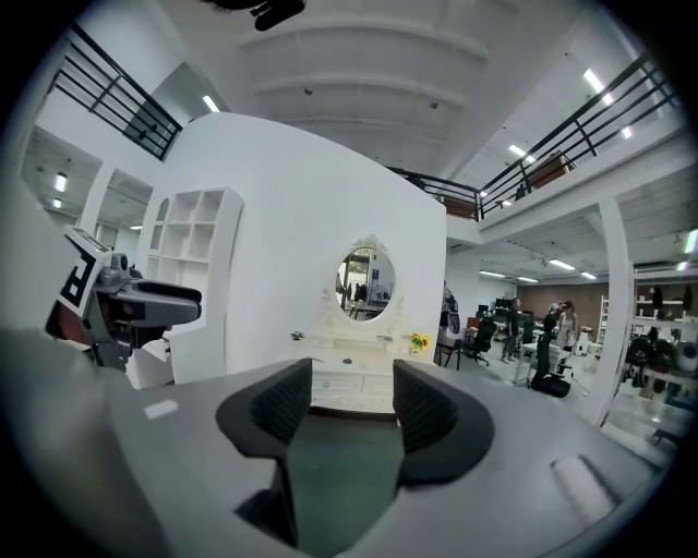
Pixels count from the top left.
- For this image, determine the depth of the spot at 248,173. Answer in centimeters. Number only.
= 133.7
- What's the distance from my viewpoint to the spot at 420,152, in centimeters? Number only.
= 406.8
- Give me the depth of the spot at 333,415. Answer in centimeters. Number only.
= 123.5
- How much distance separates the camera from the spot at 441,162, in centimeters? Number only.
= 412.6
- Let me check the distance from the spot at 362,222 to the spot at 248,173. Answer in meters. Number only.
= 1.277
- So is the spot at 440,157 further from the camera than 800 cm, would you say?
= no
